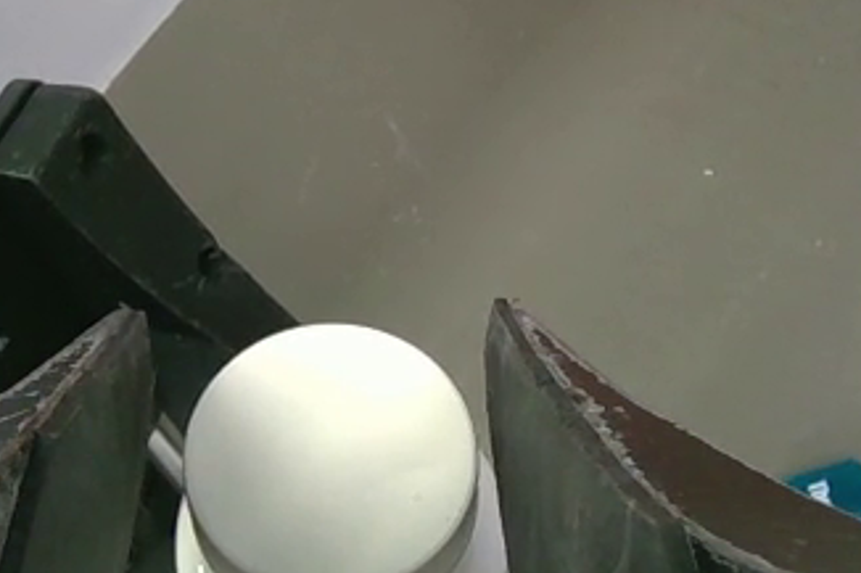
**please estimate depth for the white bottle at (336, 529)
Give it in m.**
0.132 meters.

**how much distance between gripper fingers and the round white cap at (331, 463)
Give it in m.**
0.021 meters.

